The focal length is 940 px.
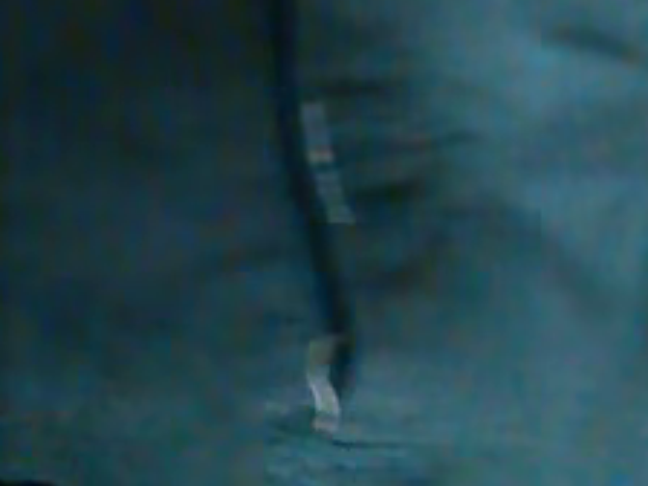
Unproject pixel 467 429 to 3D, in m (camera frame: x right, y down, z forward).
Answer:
(0.033, 0.045, 0.234)

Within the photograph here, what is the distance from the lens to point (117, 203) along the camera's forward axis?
0.661 ft

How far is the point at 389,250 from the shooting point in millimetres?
227

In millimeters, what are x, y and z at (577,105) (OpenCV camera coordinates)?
(62, -35, 248)

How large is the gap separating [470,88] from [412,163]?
2.5 centimetres

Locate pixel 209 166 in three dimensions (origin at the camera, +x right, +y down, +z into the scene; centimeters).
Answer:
(-2.6, -1.7, 21.0)

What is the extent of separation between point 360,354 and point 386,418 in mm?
16

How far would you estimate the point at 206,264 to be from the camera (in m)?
0.209

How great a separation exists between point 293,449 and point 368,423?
0.064 ft

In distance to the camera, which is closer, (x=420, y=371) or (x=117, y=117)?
(x=117, y=117)

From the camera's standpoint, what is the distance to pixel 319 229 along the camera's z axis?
0.220 meters

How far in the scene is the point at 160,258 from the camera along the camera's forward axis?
0.673ft

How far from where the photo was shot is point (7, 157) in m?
0.192

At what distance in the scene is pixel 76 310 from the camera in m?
0.198

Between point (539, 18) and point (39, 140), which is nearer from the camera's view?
point (39, 140)

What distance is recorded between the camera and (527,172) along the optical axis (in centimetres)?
24.2

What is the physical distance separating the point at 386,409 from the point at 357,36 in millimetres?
88

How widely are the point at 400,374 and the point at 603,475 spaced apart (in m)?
0.062

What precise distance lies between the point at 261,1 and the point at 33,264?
0.261 feet

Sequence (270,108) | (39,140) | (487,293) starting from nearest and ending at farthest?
1. (39,140)
2. (270,108)
3. (487,293)

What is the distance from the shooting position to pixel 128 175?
7.97 inches

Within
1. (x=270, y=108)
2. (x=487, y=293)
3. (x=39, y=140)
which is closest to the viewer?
(x=39, y=140)

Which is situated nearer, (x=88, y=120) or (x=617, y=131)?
(x=88, y=120)
